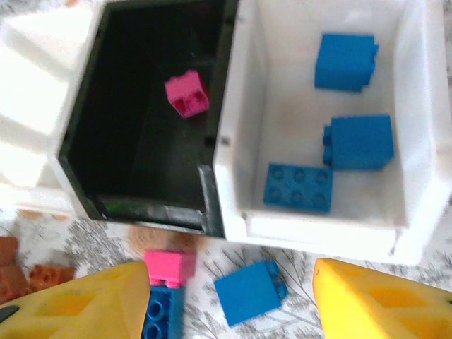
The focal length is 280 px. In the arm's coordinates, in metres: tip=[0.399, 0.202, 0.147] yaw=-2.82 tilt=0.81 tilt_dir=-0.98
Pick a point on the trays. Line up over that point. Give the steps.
Trays: at (233, 106)
Where the gripper would land: (272, 269)
Offset right in the image ≈ -0.010 m
Offset up in the image ≈ 0.096 m
Image right, in the arm's axes = (cos(yaw), sin(yaw)) = (cos(-2.82), sin(-2.82)) = (-0.949, -0.316)
Image up, in the arm's axes = (-sin(yaw), cos(yaw)) = (0.316, -0.949)
Move = offset right * image right + offset up * image up = -0.010 * (-0.949, -0.316) + 0.096 * (0.316, -0.949) = (0.040, -0.088) m
Goal = tip + move = (0.399, 0.202) + (0.040, -0.088) = (0.439, 0.114) m
Length of the move = sqrt(0.040^2 + (-0.088)^2) = 0.097 m
Already lined up (within 0.02 m)? 0.097 >= 0.02, so no
